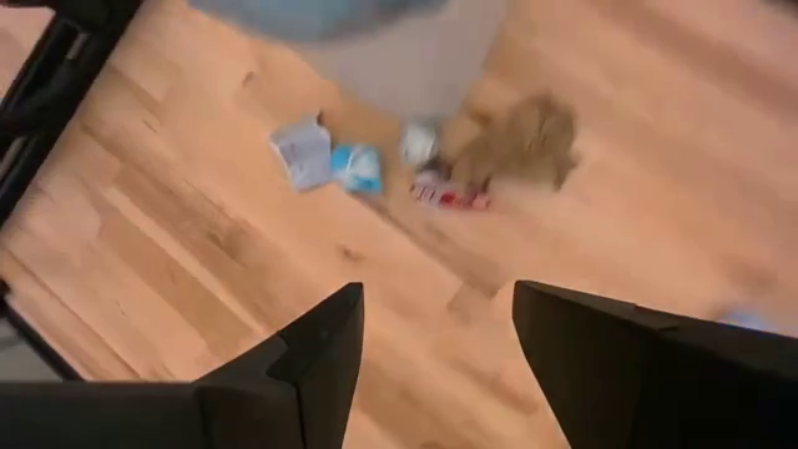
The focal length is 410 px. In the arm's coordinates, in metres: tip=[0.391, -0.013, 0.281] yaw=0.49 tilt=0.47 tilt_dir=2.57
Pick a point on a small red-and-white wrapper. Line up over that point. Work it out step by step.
Small red-and-white wrapper: pixel (443, 193)
Going straight down, the gripper lands at: (483, 260)
Error right in the image ≈ -0.036 m
Error up in the image ≈ 0.064 m
Image right, in the arm's axes = (cos(yaw), sin(yaw)) = (cos(0.49), sin(0.49)) = (0.882, 0.471)
Image up, in the arm's axes = (-sin(yaw), cos(yaw)) = (-0.471, 0.882)
Move = error right × image right + error up × image up = -0.036 × (0.882, 0.471) + 0.064 × (-0.471, 0.882) = (-0.062, 0.039) m
Goal = tip + move = (0.391, -0.013) + (-0.062, 0.039) = (0.329, 0.026) m
Length of the move = √((-0.062)² + 0.039²) = 0.073 m
Lined up to begin with (within 0.02 m)? 0.073 ≥ 0.02, so no
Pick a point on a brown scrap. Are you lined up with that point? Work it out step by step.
Brown scrap: pixel (520, 141)
Going straight down, the gripper lands at: (483, 260)
Error right in the image ≈ 0.035 m
Error up in the image ≈ 0.107 m
Image right, in the arm's axes = (cos(yaw), sin(yaw)) = (cos(0.49), sin(0.49)) = (0.882, 0.471)
Image up, in the arm's axes = (-sin(yaw), cos(yaw)) = (-0.471, 0.882)
Move = error right × image right + error up × image up = 0.035 × (0.882, 0.471) + 0.107 × (-0.471, 0.882) = (-0.020, 0.111) m
Goal = tip + move = (0.391, -0.013) + (-0.020, 0.111) = (0.371, 0.098) m
Length of the move = √((-0.020)² + 0.111²) = 0.113 m
Lined up (within 0.02 m)? 0.113 ≥ 0.02, so no
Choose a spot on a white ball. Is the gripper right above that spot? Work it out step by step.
White ball: pixel (420, 141)
Going straight down, the gripper lands at: (483, 260)
Error right in the image ≈ -0.053 m
Error up in the image ≈ 0.107 m
Image right, in the arm's axes = (cos(yaw), sin(yaw)) = (cos(0.49), sin(0.49)) = (0.882, 0.471)
Image up, in the arm's axes = (-sin(yaw), cos(yaw)) = (-0.471, 0.882)
Move = error right × image right + error up × image up = -0.053 × (0.882, 0.471) + 0.107 × (-0.471, 0.882) = (-0.097, 0.069) m
Goal = tip + move = (0.391, -0.013) + (-0.097, 0.069) = (0.294, 0.056) m
Length of the move = √((-0.097)² + 0.069²) = 0.119 m
Lined up (within 0.02 m)? 0.119 ≥ 0.02, so no
